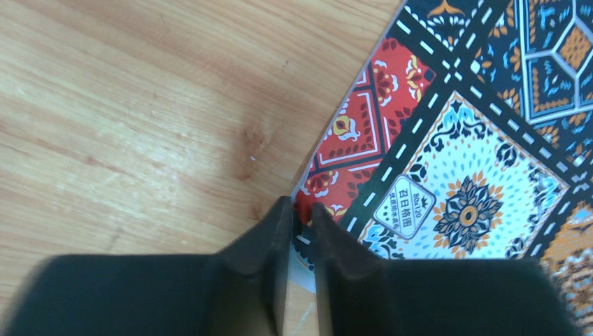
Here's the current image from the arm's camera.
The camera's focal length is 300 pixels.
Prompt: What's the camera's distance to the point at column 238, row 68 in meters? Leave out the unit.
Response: 0.138

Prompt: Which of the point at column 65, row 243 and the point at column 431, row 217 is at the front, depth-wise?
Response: point at column 65, row 243

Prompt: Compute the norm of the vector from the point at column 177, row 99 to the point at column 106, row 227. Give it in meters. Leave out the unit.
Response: 0.066

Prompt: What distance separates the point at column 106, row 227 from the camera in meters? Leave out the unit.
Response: 0.134

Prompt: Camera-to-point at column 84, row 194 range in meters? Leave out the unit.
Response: 0.130

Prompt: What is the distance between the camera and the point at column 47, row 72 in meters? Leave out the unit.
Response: 0.121

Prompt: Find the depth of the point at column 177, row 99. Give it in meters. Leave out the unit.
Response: 0.134

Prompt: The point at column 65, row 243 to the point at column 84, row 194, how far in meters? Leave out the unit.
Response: 0.024

